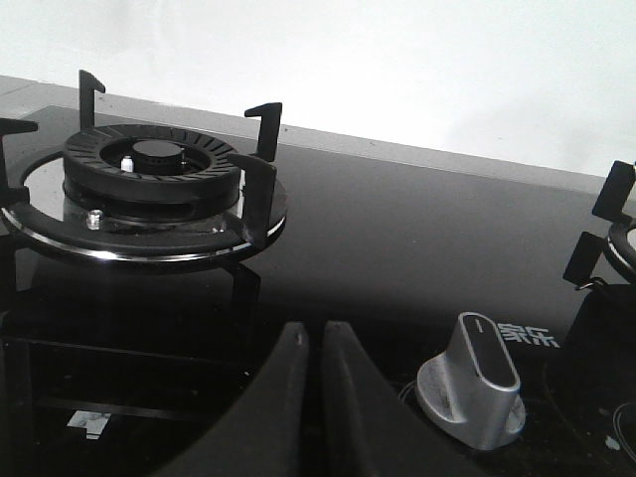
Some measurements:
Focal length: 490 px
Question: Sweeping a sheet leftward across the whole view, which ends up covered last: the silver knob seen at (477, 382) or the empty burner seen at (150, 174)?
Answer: the empty burner

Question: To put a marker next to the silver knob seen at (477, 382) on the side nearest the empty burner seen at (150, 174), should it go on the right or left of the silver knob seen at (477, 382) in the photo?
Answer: left

